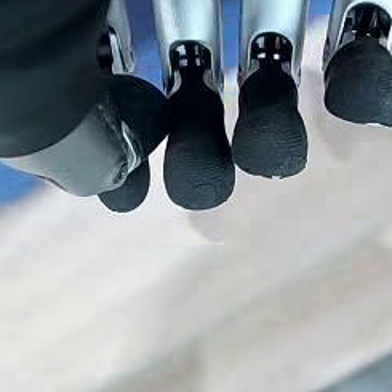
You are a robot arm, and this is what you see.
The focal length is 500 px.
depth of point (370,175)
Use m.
About 0.205 m.
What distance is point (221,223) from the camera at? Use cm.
About 21.6 cm.
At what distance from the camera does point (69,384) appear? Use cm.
About 21.4 cm.
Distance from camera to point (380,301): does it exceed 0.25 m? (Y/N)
Y.
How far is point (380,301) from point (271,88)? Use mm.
About 486 mm.
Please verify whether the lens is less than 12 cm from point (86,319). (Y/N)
N.
